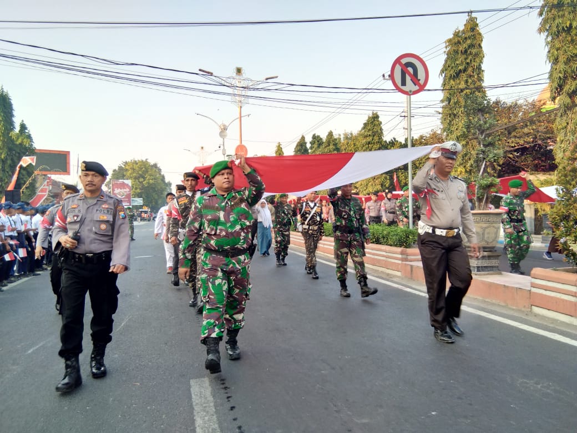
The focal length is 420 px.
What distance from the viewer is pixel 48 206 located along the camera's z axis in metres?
10.9

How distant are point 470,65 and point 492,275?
76.2 feet

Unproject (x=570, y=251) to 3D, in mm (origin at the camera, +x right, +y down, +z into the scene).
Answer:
(3467, 426, 5145)

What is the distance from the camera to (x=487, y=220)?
7.09 meters

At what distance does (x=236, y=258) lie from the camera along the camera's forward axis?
3957 millimetres

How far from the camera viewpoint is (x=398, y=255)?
27.8 ft

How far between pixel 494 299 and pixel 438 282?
6.07 ft

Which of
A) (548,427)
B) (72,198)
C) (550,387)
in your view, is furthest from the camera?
(72,198)

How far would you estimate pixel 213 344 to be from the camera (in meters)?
3.71

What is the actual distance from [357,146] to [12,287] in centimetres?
2695

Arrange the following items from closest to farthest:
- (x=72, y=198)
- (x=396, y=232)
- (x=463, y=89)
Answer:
(x=72, y=198)
(x=396, y=232)
(x=463, y=89)

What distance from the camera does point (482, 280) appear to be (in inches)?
239

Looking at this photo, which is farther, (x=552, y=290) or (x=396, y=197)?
(x=396, y=197)

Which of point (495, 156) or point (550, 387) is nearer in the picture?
point (550, 387)

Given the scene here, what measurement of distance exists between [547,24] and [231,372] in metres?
21.2

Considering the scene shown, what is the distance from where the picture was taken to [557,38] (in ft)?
59.1

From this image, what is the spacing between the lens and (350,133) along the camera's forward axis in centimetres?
5753

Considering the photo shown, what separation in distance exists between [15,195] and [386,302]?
11084 mm

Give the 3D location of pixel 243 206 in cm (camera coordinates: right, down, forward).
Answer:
(-43, -10, 402)

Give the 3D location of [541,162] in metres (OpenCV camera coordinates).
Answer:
(14.34, -3.04, 23.75)

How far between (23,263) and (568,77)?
21534 millimetres

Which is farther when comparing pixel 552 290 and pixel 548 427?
pixel 552 290

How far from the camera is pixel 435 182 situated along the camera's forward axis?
4598 millimetres
